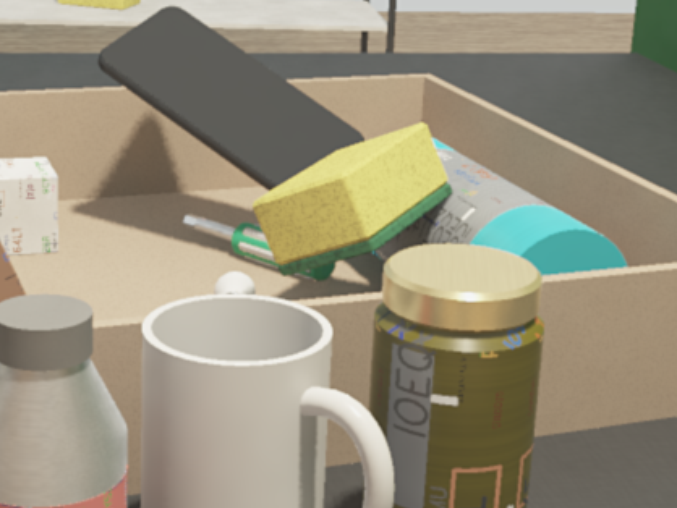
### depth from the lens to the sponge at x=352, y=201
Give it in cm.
71.9

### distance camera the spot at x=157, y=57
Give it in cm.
89.5

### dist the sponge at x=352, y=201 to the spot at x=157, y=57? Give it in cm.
22.8

